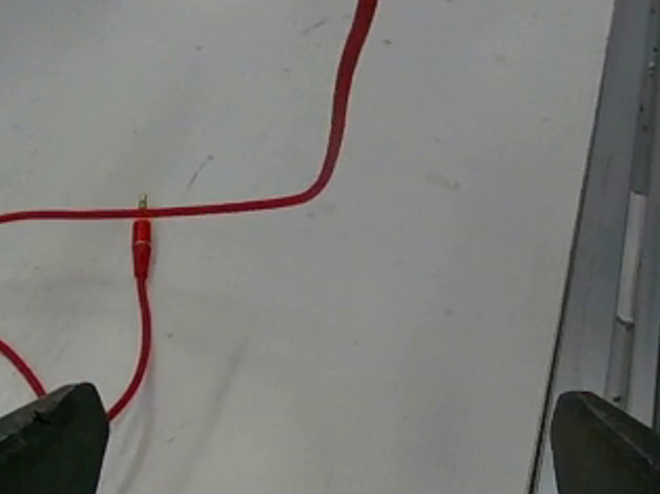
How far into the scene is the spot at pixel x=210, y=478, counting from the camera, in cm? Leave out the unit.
26.1
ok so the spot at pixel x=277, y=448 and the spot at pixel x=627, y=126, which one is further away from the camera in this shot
spot at pixel x=627, y=126
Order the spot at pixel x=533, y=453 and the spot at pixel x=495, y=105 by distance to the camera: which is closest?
spot at pixel x=533, y=453
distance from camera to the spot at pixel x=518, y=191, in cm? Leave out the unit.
35.3
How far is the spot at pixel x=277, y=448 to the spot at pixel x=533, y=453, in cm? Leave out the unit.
8.7
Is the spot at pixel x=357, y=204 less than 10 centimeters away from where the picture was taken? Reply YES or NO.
NO
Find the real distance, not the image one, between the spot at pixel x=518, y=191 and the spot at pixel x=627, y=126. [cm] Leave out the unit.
7.8
